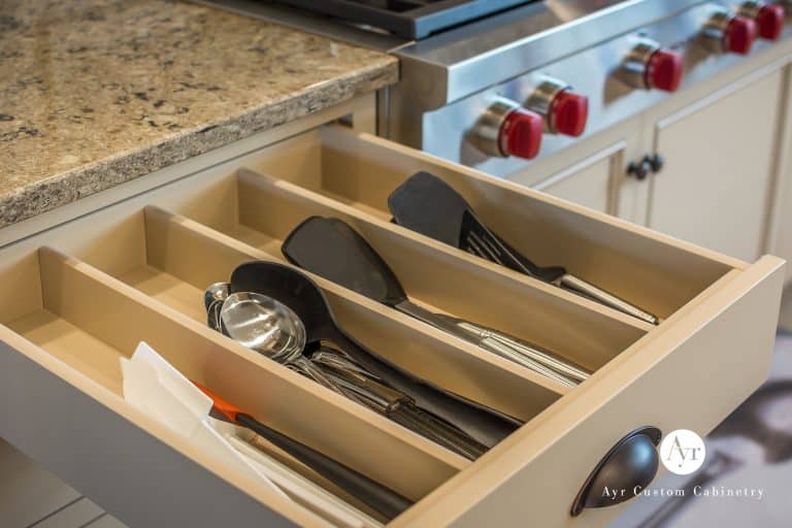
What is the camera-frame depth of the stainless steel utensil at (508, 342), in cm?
83.2
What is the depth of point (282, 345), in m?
0.860
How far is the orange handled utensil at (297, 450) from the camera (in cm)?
68.9
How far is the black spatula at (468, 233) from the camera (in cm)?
96.8
